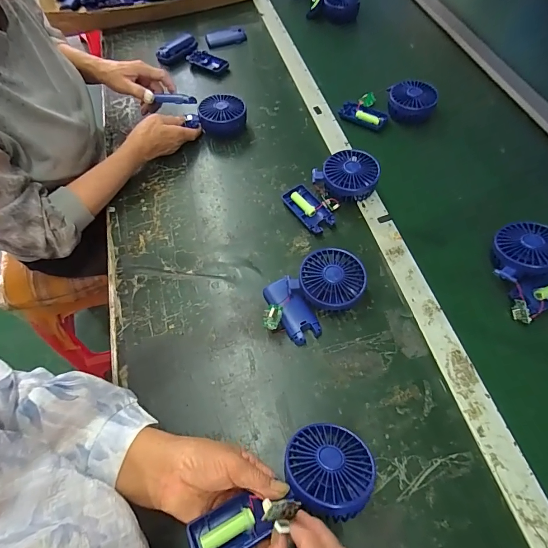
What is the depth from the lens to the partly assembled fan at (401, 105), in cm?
69.8
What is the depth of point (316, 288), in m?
0.46
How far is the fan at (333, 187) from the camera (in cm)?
56.9
